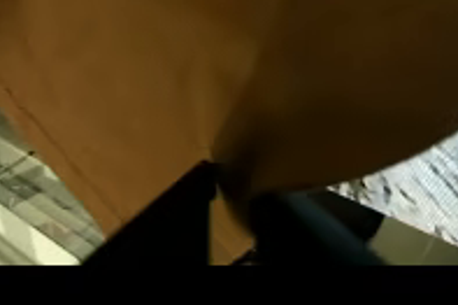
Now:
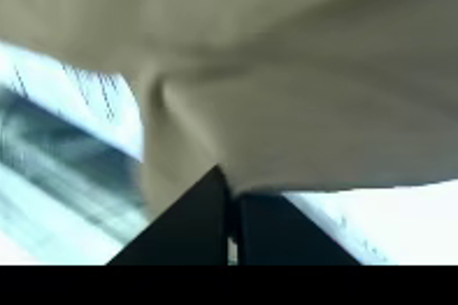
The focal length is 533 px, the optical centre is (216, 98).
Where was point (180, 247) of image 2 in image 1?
on the gripper
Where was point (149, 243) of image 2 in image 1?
on the gripper
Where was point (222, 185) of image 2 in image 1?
on the gripper
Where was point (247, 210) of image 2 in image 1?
on the gripper
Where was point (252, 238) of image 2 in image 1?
on the gripper
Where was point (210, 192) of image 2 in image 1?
on the gripper
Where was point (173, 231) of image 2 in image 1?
on the gripper
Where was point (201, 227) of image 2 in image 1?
on the gripper
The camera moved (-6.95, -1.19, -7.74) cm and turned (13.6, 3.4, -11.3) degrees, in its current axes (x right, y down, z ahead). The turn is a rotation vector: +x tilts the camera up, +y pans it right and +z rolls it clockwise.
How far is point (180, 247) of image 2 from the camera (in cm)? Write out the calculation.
Same point in image 1: it moves with the camera, so can't triangulate
Depth by eye ≈ 10.7 cm
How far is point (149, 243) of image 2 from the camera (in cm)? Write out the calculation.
Same point in image 1: it moves with the camera, so can't triangulate
Depth by eye ≈ 10.8 cm
